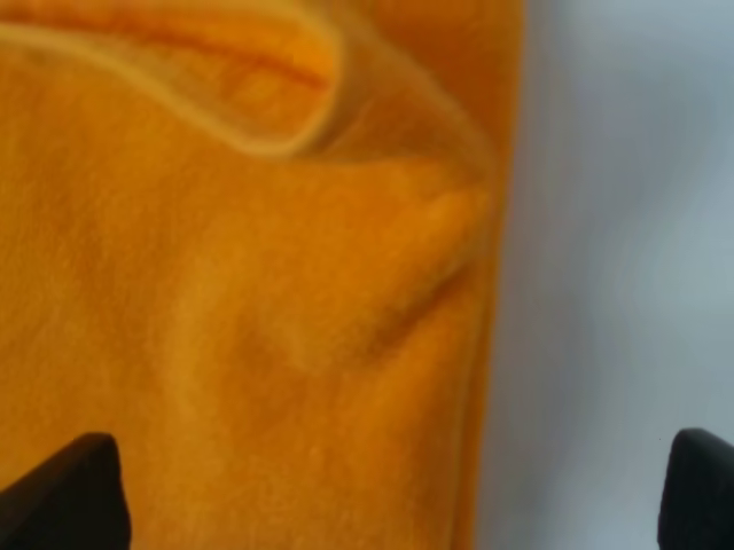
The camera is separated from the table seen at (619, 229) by 7.0 inches.
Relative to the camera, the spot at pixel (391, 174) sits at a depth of 6.1 inches.
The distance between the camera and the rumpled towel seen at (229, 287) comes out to 6.8 inches.
